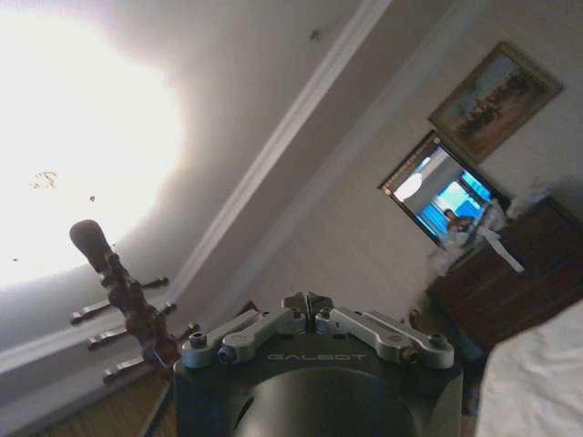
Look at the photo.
The estimated depth of the coat stand at pixel 118,292 from the camera is 0.92 metres.
The estimated depth of the point at 385,119 from the camera is 3.55 metres.
The estimated depth of the point at 400,176 from the camera is 3.50 metres.
The estimated depth of the point at 506,359 from the camera is 1.35 metres.
The estimated depth of the point at 45,15 from the camera is 1.32 metres.
The estimated depth of the point at 528,194 from the camera is 2.60 metres.
